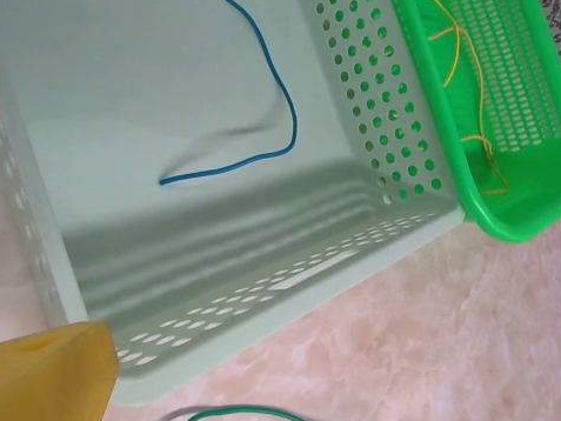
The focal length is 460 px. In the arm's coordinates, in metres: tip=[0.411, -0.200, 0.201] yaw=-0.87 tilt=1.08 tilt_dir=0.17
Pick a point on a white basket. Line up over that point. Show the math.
White basket: at (112, 59)
Spot straight below the gripper: (145, 360)
Error right in the image ≈ -0.019 m
Error up in the image ≈ 0.162 m
Image right, in the arm's axes = (cos(yaw), sin(yaw)) = (cos(-0.87), sin(-0.87)) = (0.645, -0.764)
Image up, in the arm's axes = (-sin(yaw), cos(yaw)) = (0.764, 0.645)
Move = error right · image right + error up · image up = -0.019 · (0.645, -0.764) + 0.162 · (0.764, 0.645) = (0.112, 0.119) m
Target = tip + move = (0.411, -0.200) + (0.112, 0.119) = (0.523, -0.081) m
Length of the move = √(0.112² + 0.119²) = 0.163 m
Lined up before moving (within 0.02 m)? 0.163 ≥ 0.02, so no
